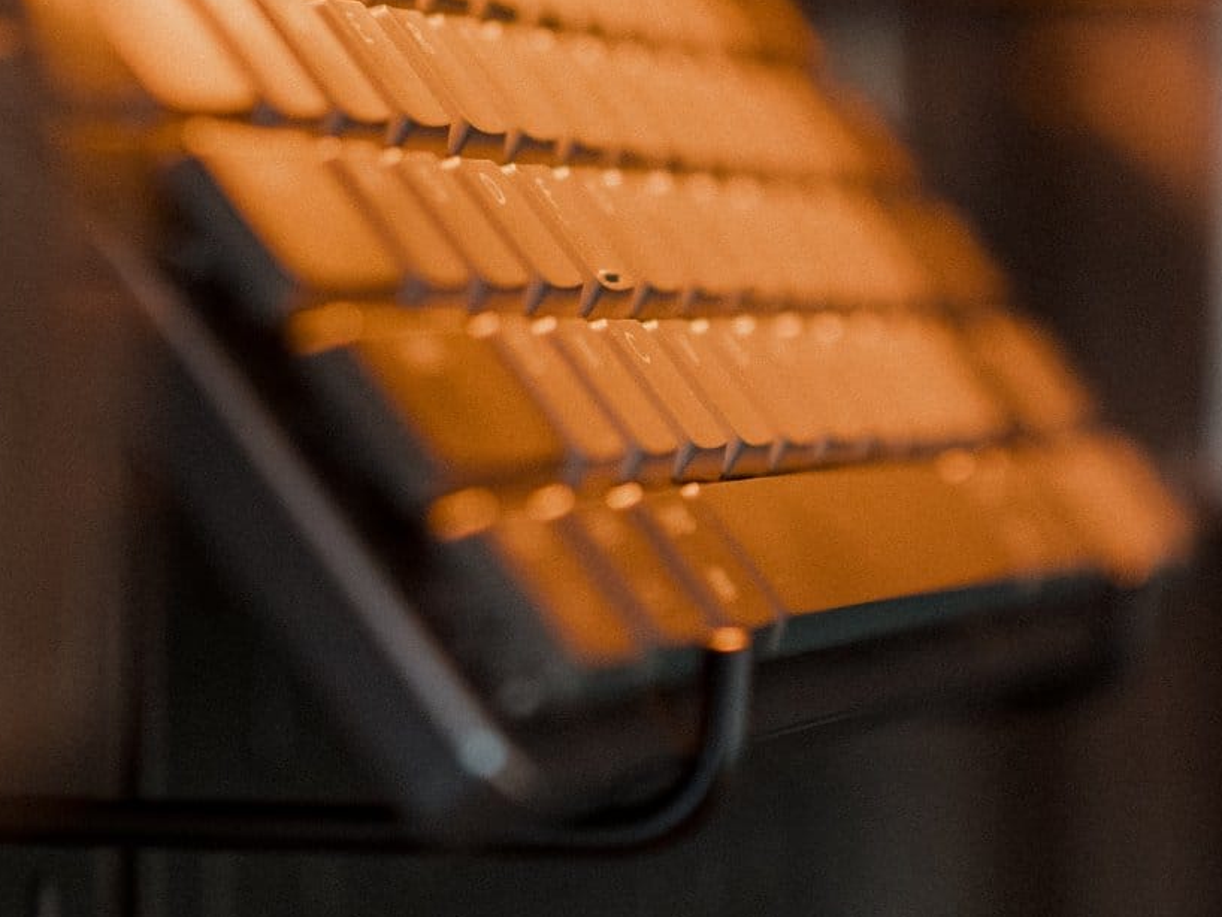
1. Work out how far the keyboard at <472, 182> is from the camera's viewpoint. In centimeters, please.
about 75.3 cm
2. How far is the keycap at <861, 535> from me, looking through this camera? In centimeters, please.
about 77.8 cm
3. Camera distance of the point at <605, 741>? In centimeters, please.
about 68.1 cm
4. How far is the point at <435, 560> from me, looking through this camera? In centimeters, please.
about 66.9 cm
